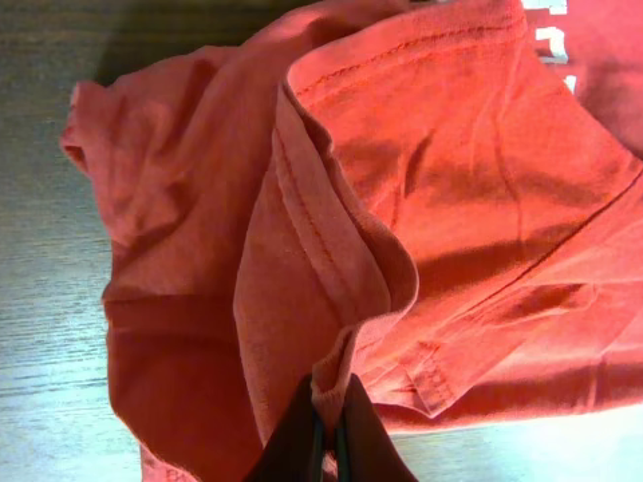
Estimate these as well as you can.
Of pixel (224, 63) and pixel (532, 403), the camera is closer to pixel (224, 63).
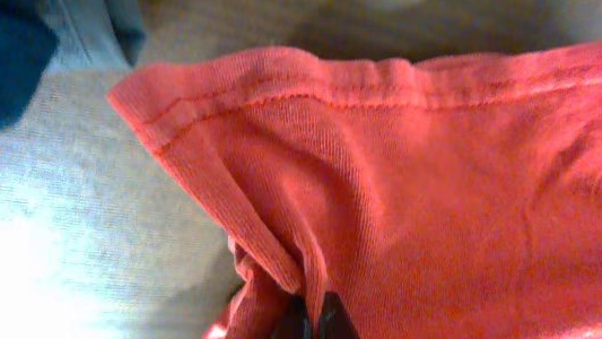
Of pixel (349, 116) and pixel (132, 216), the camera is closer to pixel (349, 116).
